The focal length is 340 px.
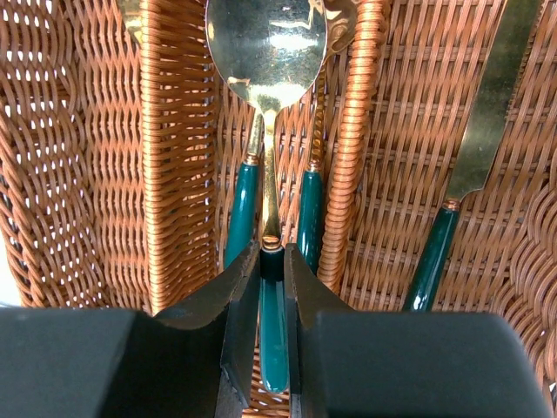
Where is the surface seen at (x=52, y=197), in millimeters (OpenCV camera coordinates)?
(-146, -6, 211)

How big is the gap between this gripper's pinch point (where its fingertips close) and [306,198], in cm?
4.3

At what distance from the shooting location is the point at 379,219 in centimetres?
18.5

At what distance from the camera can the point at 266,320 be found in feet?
0.46

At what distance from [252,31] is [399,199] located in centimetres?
11.4

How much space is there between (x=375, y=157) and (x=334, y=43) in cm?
5.9

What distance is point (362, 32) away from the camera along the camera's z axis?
0.12 metres

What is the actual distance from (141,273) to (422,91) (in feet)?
0.72

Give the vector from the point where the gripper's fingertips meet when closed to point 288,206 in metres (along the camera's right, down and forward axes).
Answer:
(0.007, -0.019, 0.050)

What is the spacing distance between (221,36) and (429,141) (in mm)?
110

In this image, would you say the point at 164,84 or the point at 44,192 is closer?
the point at 164,84

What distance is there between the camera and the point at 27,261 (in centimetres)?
20.4

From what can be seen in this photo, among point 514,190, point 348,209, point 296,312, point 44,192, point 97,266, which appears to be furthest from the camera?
point 97,266

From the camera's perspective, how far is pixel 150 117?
0.15 meters

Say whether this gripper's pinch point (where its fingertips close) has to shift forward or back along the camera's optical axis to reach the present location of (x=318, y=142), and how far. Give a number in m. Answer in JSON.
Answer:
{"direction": "forward", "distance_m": 0.028}

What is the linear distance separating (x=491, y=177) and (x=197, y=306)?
151 mm

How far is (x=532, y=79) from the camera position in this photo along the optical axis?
0.15 meters

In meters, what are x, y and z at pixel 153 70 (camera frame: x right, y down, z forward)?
(-0.055, -0.056, 0.140)

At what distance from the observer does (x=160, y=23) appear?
137 mm

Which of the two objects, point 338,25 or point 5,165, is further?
point 5,165

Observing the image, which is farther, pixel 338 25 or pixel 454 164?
pixel 454 164

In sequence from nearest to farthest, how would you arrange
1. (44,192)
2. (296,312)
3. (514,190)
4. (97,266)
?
(296,312) → (514,190) → (44,192) → (97,266)

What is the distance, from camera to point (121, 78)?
202 mm

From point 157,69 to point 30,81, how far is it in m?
0.10

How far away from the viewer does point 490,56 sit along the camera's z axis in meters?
0.15

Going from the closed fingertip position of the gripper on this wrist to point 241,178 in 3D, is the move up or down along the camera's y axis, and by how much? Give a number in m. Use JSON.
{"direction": "up", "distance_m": 0.035}

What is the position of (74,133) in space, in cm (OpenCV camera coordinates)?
(-13.3, -4.6, 21.3)
